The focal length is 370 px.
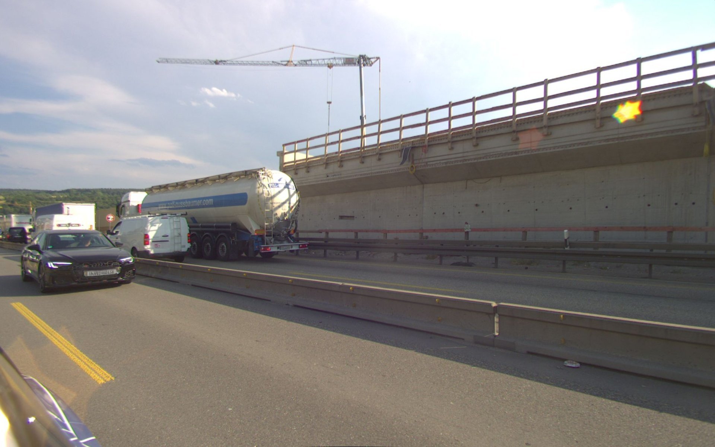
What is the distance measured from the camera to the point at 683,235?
1197 cm

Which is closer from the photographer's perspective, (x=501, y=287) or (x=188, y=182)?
(x=501, y=287)

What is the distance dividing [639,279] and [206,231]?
50.9ft

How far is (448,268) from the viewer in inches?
493

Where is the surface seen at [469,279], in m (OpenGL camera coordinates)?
(3.04, -1.45, -9.66)

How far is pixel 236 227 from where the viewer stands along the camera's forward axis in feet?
49.9

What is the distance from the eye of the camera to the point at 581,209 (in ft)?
45.5

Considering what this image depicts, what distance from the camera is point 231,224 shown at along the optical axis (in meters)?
16.0

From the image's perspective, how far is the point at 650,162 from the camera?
1256 centimetres

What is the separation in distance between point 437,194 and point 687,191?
8883 mm

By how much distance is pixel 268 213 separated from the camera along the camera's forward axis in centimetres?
1450

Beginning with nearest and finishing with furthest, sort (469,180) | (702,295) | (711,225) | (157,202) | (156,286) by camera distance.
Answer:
(702,295), (156,286), (711,225), (469,180), (157,202)

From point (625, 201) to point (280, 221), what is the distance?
12510 millimetres

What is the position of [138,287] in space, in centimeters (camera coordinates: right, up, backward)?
(-543, -160, -944)

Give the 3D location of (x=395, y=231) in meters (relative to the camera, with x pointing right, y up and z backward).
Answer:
(2.04, -0.41, -17.53)

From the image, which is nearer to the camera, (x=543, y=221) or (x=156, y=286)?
(x=156, y=286)

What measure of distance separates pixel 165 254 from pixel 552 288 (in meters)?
12.7

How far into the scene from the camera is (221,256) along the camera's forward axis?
15866 millimetres

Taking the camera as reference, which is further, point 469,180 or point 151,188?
point 151,188

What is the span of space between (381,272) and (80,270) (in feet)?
26.4

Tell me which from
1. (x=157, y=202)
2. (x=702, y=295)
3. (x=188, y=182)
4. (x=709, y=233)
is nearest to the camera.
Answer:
(x=702, y=295)

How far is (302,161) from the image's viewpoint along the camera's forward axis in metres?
22.6

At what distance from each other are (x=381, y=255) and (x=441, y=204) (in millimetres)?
3696
